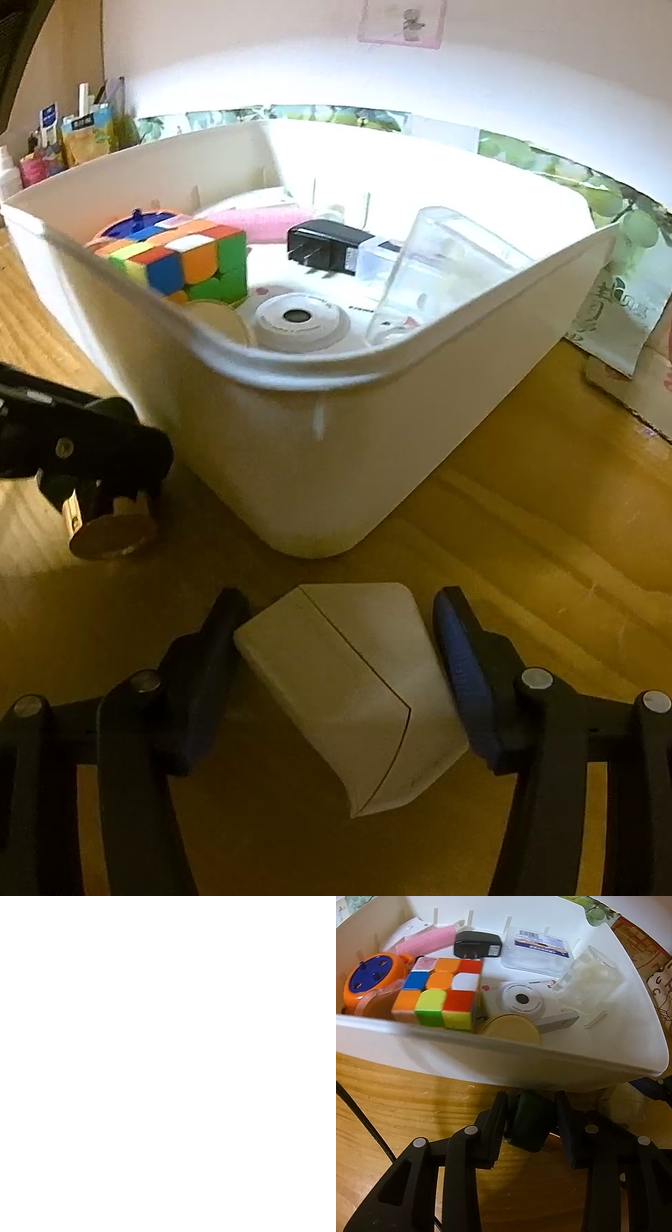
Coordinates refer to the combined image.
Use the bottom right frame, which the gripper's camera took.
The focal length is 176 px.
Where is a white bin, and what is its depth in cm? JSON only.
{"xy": [500, 1058], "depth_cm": 7.3}
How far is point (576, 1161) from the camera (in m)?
0.06
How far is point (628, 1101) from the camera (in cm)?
14.6
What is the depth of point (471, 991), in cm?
10.1
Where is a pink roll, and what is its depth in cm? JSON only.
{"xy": [426, 941], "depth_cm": 15.5}
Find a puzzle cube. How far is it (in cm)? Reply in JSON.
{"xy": [441, 991], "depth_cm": 9.5}
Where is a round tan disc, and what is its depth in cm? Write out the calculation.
Position in the image: (512, 1032)
Edge pixels: (487, 1022), (538, 1033)
Apparent size = sqrt((538 - 487)^2 + (1033 - 1022)^2) = 52 px
True size ≈ 3.9 cm
Depth = focal length * true size / apparent size = 176 * 3.9 / 52 = 13.2 cm
